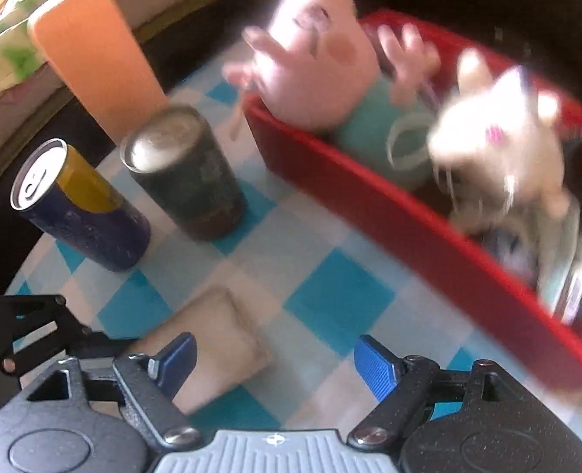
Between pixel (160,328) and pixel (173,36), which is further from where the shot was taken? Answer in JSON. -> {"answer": "pixel (173,36)"}
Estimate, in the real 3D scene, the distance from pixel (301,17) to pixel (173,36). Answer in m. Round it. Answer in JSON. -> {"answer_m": 0.29}
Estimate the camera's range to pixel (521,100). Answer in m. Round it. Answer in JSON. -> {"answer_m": 0.12}
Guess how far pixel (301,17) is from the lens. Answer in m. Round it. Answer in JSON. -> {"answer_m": 0.15}
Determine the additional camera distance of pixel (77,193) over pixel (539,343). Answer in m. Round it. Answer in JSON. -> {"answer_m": 0.04}
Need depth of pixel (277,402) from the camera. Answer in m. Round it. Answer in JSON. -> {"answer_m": 0.18}
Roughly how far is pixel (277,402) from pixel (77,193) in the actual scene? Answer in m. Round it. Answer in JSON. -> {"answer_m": 0.18}
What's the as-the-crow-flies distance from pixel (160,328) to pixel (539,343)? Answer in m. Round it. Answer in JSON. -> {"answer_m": 0.24}
